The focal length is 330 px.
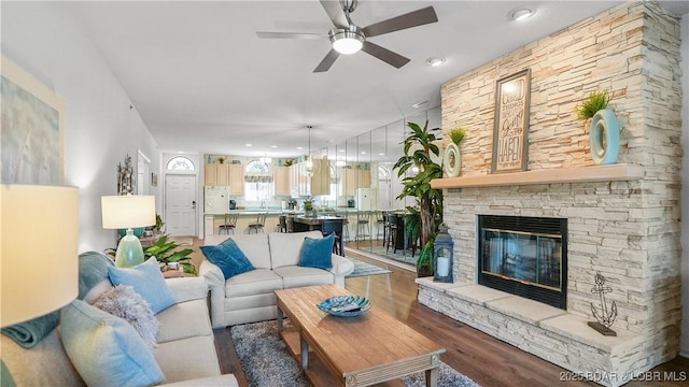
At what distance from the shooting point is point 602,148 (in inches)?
99.7

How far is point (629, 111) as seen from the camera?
2.48 metres

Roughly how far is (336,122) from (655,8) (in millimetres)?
4547

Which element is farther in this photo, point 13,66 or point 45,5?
point 45,5

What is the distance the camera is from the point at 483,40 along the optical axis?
10.0 ft

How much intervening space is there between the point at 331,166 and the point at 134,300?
7315mm

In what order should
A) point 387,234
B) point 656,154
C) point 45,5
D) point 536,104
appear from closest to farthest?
point 45,5 → point 656,154 → point 536,104 → point 387,234

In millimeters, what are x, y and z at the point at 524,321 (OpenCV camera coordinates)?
(1491, 1063, 2756)

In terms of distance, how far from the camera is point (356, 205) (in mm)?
8211

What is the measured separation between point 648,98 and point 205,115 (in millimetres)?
5703

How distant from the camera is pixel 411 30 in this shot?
2.83 metres

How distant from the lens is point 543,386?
2.27 m

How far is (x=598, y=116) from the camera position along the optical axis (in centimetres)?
251

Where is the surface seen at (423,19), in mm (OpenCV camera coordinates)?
(503, -1105, 2119)

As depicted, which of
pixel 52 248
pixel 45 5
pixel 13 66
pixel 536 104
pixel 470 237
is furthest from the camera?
pixel 470 237

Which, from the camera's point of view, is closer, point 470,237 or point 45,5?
point 45,5

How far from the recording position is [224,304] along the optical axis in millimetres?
3283

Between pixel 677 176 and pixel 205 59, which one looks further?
pixel 205 59

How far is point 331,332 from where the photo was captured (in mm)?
2109

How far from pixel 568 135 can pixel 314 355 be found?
2.82m

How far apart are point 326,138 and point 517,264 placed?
546 centimetres

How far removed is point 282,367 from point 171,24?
9.28 ft

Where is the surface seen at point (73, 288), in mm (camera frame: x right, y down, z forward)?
(-688, 242, 848)
